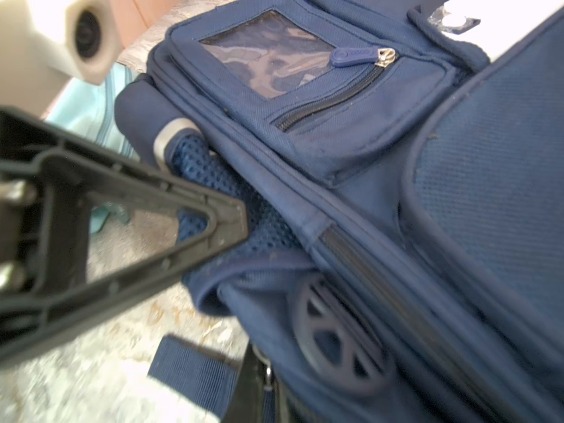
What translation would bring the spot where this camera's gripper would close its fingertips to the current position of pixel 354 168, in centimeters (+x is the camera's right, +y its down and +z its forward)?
(4.1, -6.8, 1.9)

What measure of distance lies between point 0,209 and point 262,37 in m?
0.192

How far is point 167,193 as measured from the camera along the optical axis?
0.266ft

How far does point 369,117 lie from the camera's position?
131 mm

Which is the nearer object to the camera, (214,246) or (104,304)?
(104,304)

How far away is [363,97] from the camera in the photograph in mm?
142

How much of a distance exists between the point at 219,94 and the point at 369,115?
0.082m

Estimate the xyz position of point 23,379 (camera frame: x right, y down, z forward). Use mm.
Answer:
(-199, 121, 171)

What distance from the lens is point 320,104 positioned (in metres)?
0.142

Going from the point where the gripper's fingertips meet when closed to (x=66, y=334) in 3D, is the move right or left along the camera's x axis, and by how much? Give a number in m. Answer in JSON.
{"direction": "left", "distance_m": 0.047}

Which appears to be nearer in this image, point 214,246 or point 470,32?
point 214,246

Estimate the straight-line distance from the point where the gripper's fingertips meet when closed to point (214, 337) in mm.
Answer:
87

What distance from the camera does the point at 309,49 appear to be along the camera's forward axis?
0.590ft

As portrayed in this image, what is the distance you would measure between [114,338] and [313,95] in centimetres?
21.8

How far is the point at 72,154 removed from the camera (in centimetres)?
6.6

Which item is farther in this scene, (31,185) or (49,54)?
(49,54)

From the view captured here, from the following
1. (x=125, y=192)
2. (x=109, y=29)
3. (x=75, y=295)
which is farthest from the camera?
(x=109, y=29)

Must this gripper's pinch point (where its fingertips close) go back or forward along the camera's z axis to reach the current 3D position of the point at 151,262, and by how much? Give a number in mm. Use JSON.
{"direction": "back", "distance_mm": 23}

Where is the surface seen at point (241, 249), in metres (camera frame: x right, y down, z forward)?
(-0.015, 0.013, 0.088)

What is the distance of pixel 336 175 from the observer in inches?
4.38

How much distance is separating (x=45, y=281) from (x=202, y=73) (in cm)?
12.1

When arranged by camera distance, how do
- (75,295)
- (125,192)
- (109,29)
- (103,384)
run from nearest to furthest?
(75,295) → (125,192) → (109,29) → (103,384)

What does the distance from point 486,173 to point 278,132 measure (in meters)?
0.082

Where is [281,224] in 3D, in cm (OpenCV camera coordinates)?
(-0.1, 0.5, 9.6)

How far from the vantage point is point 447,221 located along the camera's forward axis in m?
0.085

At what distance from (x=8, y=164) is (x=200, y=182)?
0.176 ft

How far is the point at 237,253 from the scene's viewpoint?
0.086 meters
